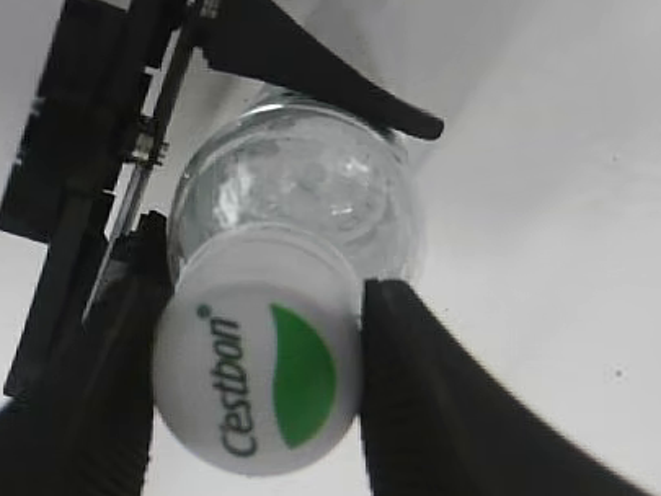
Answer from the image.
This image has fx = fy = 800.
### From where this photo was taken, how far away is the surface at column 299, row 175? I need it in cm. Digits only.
17.1

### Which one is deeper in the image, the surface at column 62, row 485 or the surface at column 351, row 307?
surface at column 351, row 307

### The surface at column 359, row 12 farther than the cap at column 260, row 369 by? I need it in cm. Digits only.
15.5

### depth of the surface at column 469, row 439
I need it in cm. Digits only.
8.1

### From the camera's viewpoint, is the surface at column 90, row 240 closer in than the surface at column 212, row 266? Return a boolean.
False

